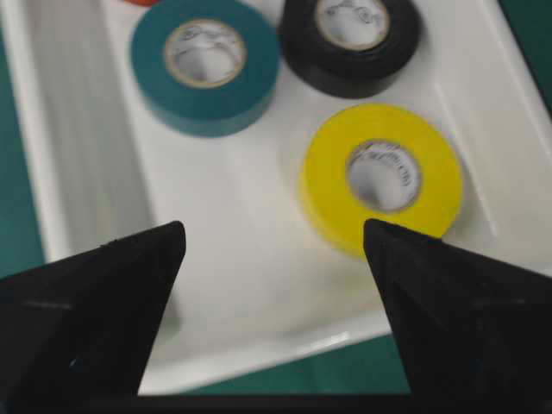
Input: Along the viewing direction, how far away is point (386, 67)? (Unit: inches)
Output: 11 inches.
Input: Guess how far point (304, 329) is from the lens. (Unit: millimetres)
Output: 210 millimetres.
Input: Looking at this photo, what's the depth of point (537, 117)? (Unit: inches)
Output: 10 inches.
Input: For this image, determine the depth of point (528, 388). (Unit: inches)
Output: 3 inches.
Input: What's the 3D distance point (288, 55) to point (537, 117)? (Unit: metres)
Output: 0.12 metres.
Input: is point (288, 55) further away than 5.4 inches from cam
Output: Yes.
